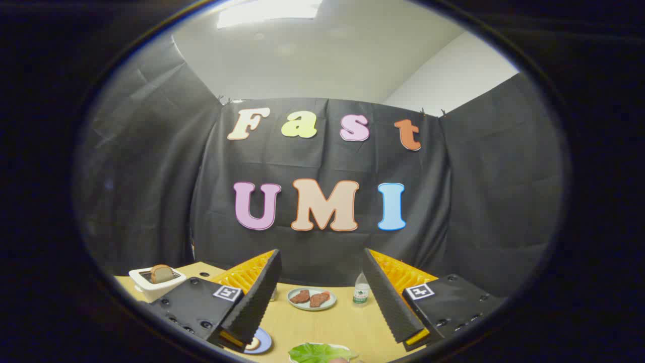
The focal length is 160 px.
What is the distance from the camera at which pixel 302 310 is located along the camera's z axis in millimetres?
472

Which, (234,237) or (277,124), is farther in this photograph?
(277,124)

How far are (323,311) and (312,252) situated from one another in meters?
0.41

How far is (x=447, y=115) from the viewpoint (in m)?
0.92

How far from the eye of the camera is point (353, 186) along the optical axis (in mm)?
915

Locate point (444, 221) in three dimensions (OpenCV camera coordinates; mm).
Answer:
(744, 244, 833)

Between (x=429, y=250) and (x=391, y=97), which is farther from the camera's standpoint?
(x=391, y=97)

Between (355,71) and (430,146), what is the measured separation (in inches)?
53.11

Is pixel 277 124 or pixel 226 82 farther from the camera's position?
pixel 226 82

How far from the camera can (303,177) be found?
93.5 centimetres

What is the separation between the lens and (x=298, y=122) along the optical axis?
1.02 metres

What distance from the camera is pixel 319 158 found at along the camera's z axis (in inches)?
37.55

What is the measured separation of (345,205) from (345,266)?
0.41 metres

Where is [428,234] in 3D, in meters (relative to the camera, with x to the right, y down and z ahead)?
(0.610, 0.320, 0.828)

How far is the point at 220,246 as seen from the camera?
0.83 metres

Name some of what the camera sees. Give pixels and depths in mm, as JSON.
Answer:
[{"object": "plate", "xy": [311, 298], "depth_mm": 558}]

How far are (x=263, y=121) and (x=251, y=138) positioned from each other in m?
0.17

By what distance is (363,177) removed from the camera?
3.066 ft
